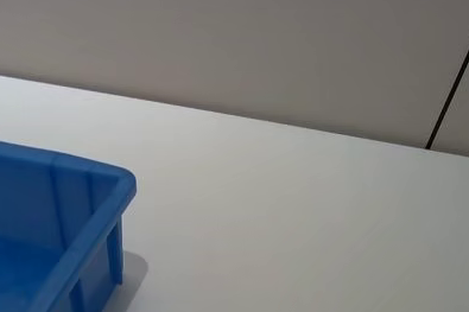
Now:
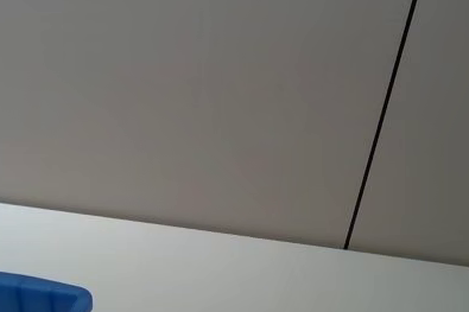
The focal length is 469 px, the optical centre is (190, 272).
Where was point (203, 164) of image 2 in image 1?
[269, 37]
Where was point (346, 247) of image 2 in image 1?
[429, 146]
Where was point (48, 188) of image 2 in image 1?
[88, 63]
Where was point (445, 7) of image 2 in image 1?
out of view
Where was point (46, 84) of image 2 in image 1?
out of view
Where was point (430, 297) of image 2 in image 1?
out of view
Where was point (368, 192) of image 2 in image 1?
[468, 79]
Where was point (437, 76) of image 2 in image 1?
out of view
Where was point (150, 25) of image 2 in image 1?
out of view
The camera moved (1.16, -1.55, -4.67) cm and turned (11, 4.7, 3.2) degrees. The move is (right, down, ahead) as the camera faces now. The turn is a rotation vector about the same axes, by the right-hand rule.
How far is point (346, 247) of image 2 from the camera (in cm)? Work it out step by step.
Same point in image 1: (429, 146)
Lens distortion: small
Without the rotation = (429, 146) rotated by (-11, -4.7, -3.2) degrees = (371, 231)
Shift in x = 371 - 346 = 25 px
Pixels from centre = 371 - 190 = 181 px
Depth = (focal length * move right - pixels from centre * move ahead) / shift = (469 * 1.16 - 181 * (-4.67)) / 25 = (544.04 - (-845.27)) / 25 = 1389.31 / 25 = 55.6 cm
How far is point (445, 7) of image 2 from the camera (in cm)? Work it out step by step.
Same point in image 1: out of view, so can't triangulate
Depth by eye: about 40.7 cm
